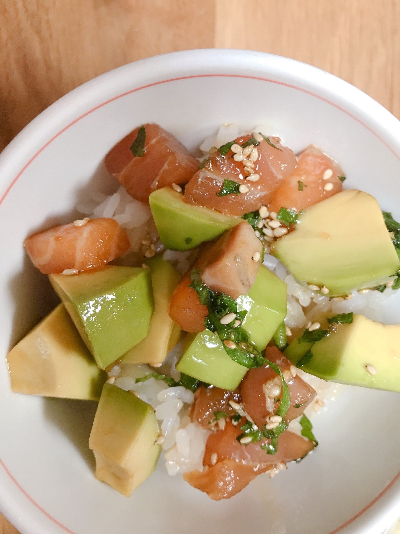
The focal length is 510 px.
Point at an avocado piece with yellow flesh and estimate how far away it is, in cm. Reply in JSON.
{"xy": [124, 440], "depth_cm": 13.1}
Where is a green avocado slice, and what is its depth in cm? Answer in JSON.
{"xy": [186, 220], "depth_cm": 12.8}
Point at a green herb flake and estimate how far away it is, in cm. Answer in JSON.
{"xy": [307, 430], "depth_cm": 15.6}
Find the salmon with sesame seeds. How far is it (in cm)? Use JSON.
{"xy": [237, 172], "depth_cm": 13.2}
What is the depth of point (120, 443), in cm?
13.1
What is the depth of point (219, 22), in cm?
15.6
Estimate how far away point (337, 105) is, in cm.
12.6
